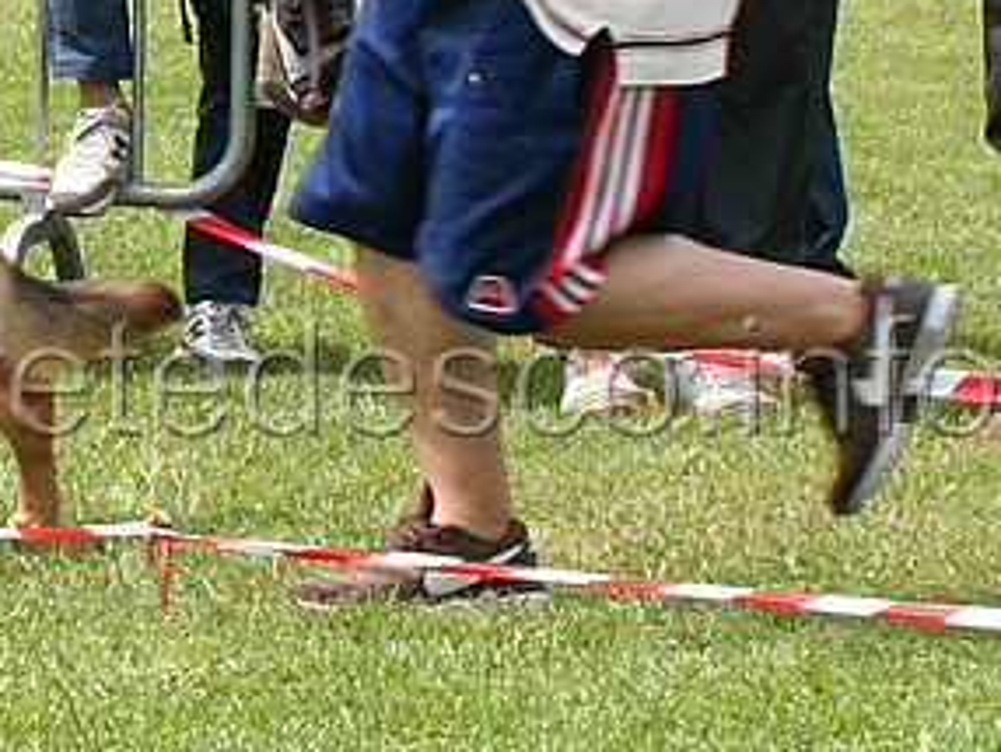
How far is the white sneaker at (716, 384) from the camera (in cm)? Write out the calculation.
Edges: (667, 393), (778, 401)
Physical size parallel to the image plane ≈ 21.1 cm
Apparent size = √((778 − 667)² + (401 − 393)²) = 111 px
Focal length ≈ 6020 px
Distance = focal length × physical size ÷ apparent size = 6020 × 21.1 ÷ 111 = 1144.3 cm
